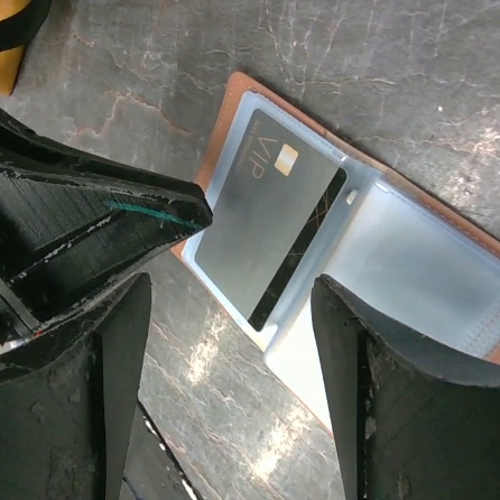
Question: Would the gripper be described as being to the right of the grey-silver credit card?
Answer: No.

Question: In reach or out of reach: with a 4 inches straight-line reach from the fingertips, is the card holder at (423, 265) within reach?
Answer: Yes.

Question: In the image, does the grey-silver credit card appear up or down from the card holder at (423, 265)?
Answer: Up.

Question: Would going 0.9 inches forward leave the gripper's fingertips short of the grey-silver credit card?
Answer: Yes.

